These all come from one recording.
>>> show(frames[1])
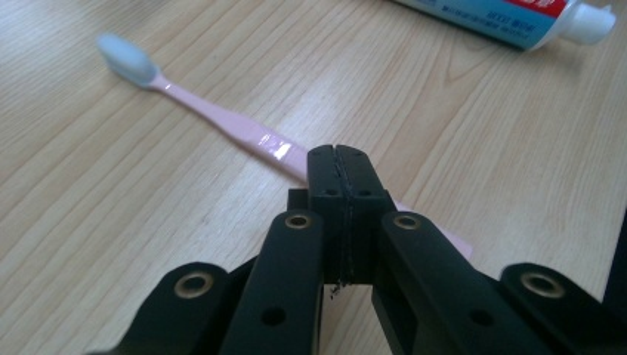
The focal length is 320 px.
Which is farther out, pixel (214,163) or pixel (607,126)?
Pixel (607,126)
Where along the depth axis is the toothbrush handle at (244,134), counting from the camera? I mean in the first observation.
148 mm
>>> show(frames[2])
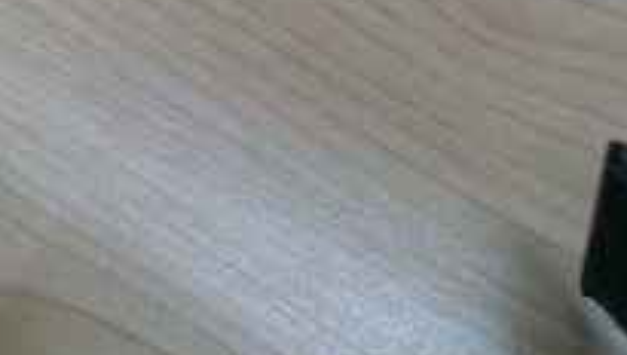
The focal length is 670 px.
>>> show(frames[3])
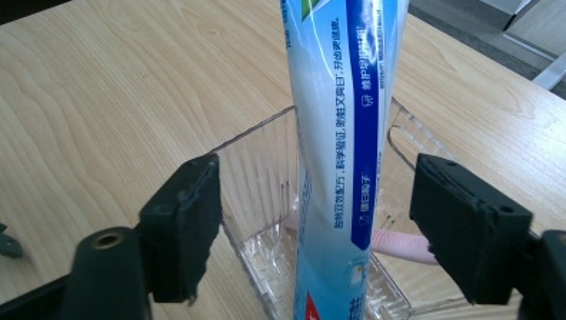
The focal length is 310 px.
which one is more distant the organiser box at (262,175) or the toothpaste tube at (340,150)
The organiser box
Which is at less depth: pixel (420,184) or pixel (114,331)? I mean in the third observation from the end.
Pixel (114,331)
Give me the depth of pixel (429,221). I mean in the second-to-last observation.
114 mm
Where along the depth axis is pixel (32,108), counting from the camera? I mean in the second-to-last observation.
115 mm
